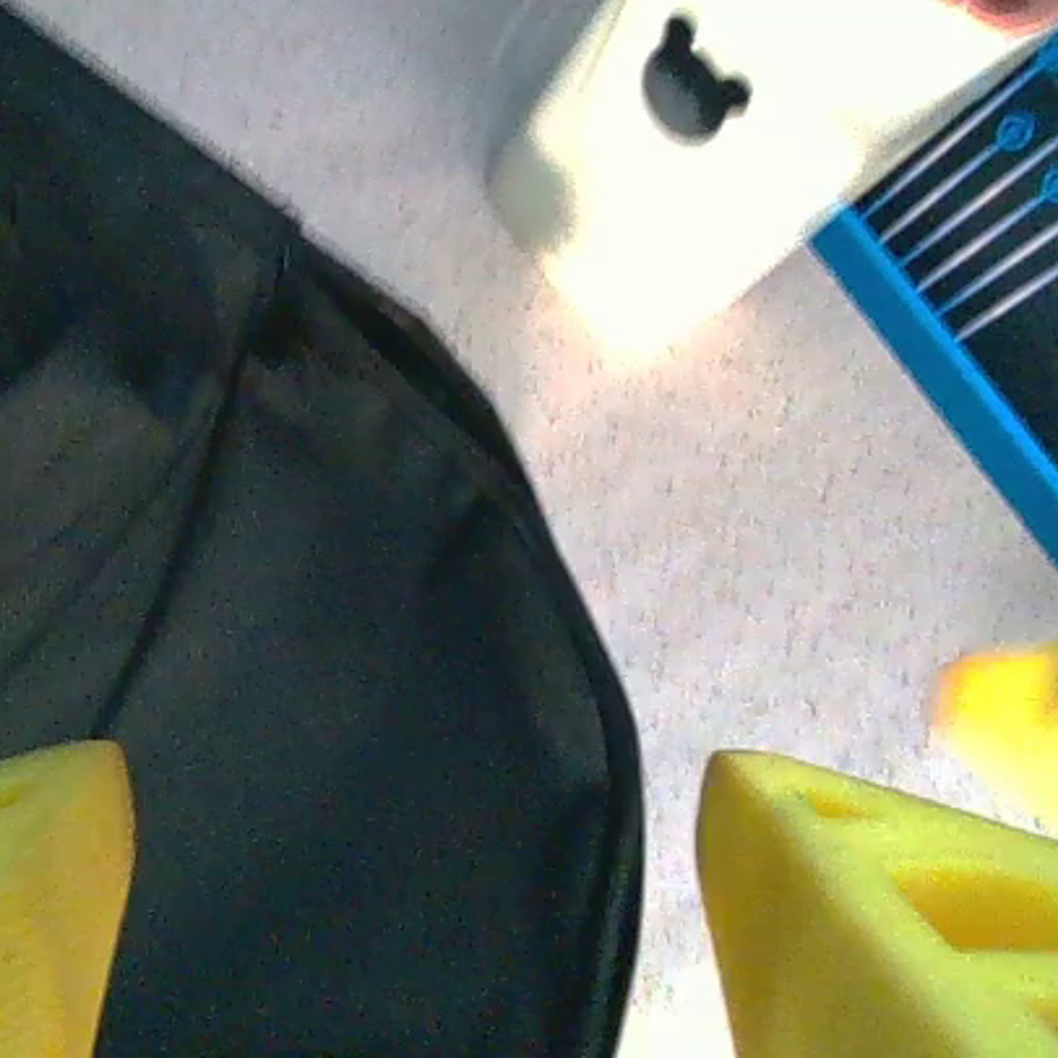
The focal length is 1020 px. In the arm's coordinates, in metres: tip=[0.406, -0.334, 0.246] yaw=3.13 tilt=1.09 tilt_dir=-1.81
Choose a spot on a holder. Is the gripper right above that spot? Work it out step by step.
Holder: at (751, 56)
Spot straight below the gripper: (75, 981)
Offset right in the image ≈ 0.161 m
Offset up in the image ≈ 0.287 m
Image right, in the arm's axes = (cos(yaw), sin(yaw)) = (cos(3.13), sin(3.13)) = (-1.000, 0.012)
Image up, in the arm's axes = (-sin(yaw), cos(yaw)) = (-0.012, -1.000)
Move = offset right × image right + offset up × image up = 0.161 × (-1.000, 0.012) + 0.287 × (-0.012, -1.000) = (-0.164, -0.285) m
Target = tip + move = (0.406, -0.334) + (-0.164, -0.285) = (0.242, -0.619) m
Length of the move = √((-0.164)² + (-0.285)²) = 0.329 m
Lined up (within 0.02 m)? 0.329 ≥ 0.02, so no
